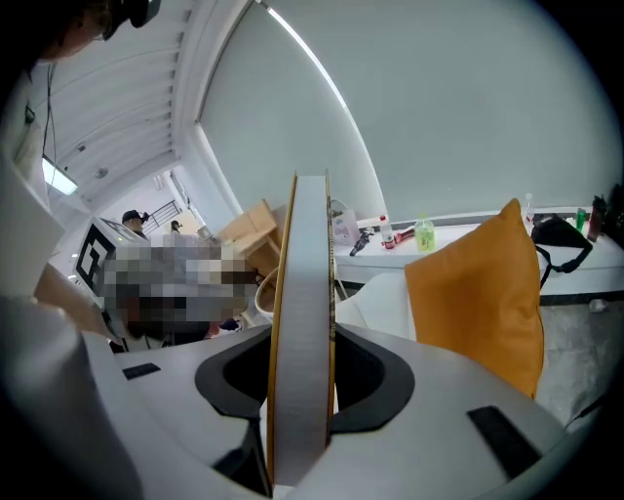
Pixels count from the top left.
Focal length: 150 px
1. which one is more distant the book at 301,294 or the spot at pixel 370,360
The book at 301,294
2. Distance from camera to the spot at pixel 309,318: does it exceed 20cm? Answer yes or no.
No
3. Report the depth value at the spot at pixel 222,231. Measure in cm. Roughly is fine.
Approximately 226cm
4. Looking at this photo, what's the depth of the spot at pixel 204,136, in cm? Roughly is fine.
Approximately 144cm
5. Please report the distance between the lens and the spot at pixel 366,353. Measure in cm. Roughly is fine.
Approximately 6cm
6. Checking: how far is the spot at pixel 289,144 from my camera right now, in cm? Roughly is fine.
Approximately 99cm
